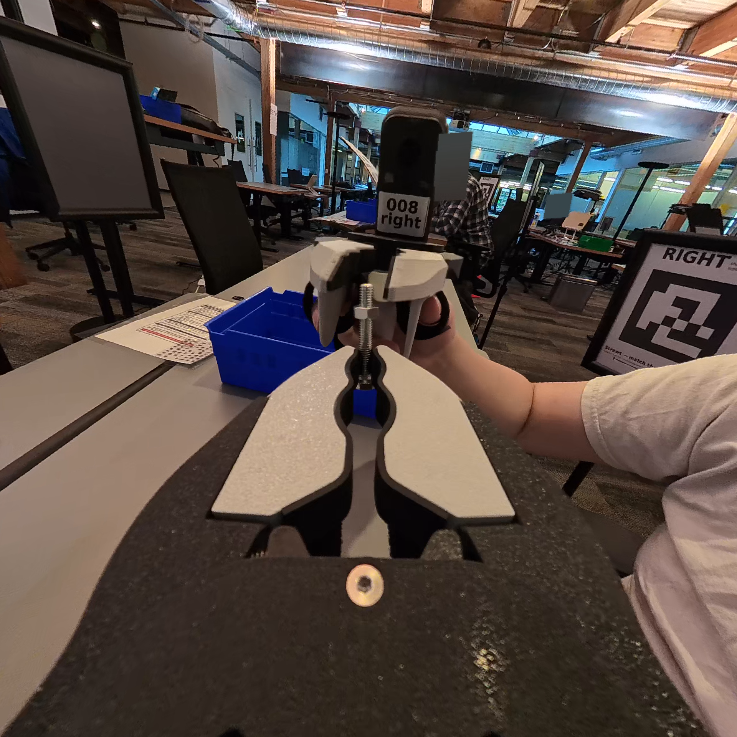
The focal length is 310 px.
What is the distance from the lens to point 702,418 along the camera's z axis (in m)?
0.276

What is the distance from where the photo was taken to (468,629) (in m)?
0.045

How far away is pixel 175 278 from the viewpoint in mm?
2836

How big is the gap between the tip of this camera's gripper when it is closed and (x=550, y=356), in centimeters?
284.8

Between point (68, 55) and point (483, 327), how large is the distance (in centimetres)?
283.4

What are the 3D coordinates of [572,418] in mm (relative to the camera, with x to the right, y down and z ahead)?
(227, 56, 343)

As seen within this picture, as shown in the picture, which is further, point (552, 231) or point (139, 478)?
point (552, 231)

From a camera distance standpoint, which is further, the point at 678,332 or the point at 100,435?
the point at 678,332

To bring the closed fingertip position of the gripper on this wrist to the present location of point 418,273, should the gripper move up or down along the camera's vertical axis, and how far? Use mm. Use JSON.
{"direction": "up", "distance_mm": 36}

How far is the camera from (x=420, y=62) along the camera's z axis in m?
4.392

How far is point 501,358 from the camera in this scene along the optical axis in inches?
93.87

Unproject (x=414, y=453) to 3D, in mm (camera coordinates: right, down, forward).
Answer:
(12, 21, 78)

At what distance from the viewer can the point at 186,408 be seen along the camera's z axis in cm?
42.7

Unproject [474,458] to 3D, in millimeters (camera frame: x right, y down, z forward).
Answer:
(26, 22, 77)

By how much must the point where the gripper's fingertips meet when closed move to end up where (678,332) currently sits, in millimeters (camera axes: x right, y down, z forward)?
(581, -59, 435)

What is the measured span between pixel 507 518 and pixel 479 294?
93.42 inches

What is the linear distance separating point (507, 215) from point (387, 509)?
262.2 cm

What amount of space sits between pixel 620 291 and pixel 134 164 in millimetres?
1144

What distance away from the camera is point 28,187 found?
7.810ft

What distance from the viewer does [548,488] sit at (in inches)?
2.76

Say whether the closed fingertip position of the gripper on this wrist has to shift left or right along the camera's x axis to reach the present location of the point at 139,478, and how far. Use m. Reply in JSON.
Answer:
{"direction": "left", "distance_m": 0.241}

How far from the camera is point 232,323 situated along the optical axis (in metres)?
0.497

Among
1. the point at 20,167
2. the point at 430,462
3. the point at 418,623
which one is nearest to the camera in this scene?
the point at 418,623

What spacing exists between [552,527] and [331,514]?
0.047 m

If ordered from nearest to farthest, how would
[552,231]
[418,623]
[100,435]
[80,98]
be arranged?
[418,623] → [100,435] → [80,98] → [552,231]

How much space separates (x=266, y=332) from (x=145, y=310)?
7.039 ft

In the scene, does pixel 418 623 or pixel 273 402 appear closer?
pixel 418 623
